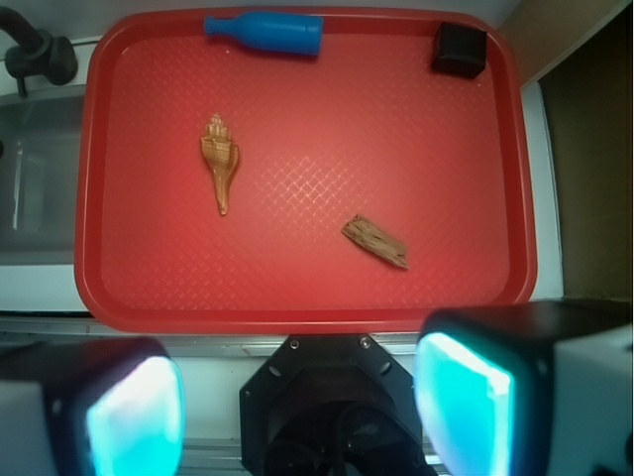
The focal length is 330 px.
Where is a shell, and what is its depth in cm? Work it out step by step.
Pixel: (220, 158)
Endpoints: (209, 167), (238, 159)
Apparent size = sqrt((238 - 209)**2 + (167 - 159)**2) = 30 px
Real size ~ 2.8 cm
Distance = focal length * real size / apparent size = 330 * 2.8 / 30 = 30.8 cm
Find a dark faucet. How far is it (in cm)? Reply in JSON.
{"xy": [35, 55], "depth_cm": 28.4}
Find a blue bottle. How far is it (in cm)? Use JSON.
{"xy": [266, 33], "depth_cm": 29.7}
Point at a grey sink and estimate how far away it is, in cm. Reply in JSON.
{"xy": [31, 178], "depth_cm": 31.7}
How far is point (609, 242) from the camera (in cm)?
27.0
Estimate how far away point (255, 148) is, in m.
0.313
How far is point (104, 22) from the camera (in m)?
0.314
